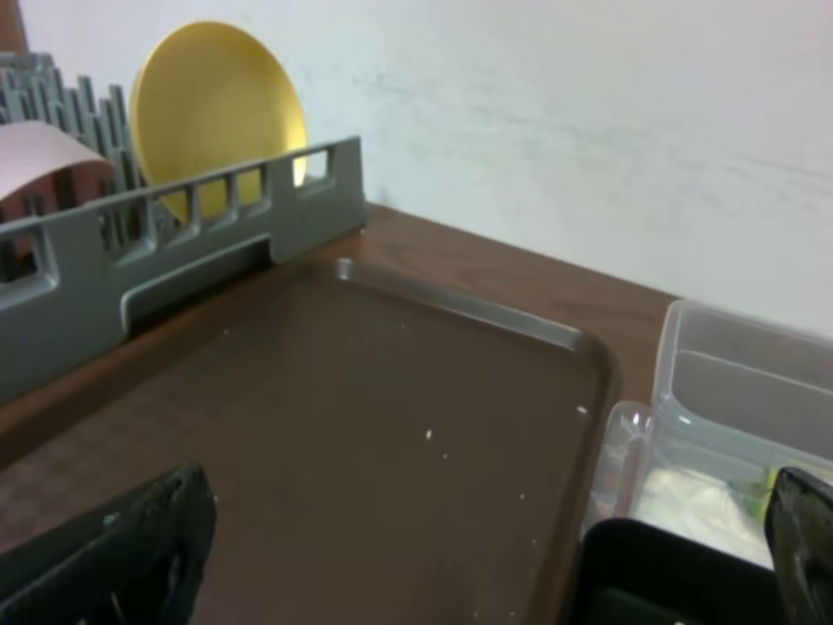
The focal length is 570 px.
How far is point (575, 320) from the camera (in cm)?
52.6
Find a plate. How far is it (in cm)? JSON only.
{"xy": [216, 110], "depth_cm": 48.2}
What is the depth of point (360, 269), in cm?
52.3
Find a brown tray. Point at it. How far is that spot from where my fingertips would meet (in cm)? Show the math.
Where the fingertips would meet: pixel (481, 517), depth ≈ 9.5 cm
Brown tray: pixel (386, 408), depth ≈ 37.7 cm
Forward = object depth - fingertip depth = 37.7 - 9.5 = 28.2 cm
Right of the fingertips ≈ -6.4 cm
Down from the fingertips ≈ 3.1 cm
Total distance = √(forward² + right² + down²) = √(28.2² + (-6.4)² + 3.1²) = 29.1 cm
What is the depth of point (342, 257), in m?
0.53
